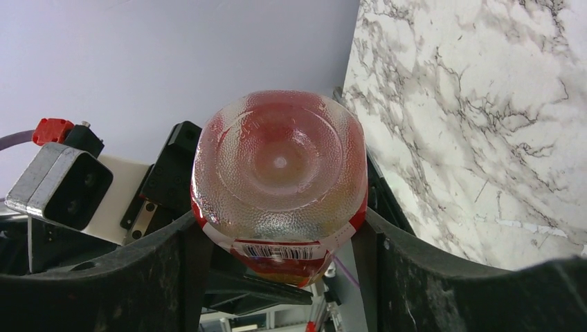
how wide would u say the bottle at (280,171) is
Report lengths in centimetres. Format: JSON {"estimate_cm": 6.9}
